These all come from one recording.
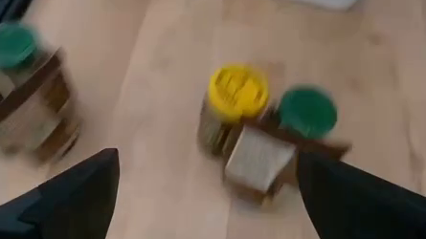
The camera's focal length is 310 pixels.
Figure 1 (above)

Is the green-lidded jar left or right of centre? Right
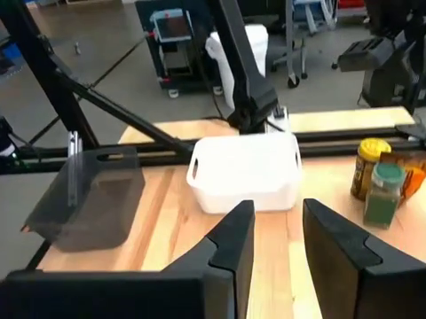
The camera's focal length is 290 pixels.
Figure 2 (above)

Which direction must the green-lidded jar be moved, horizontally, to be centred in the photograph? Left
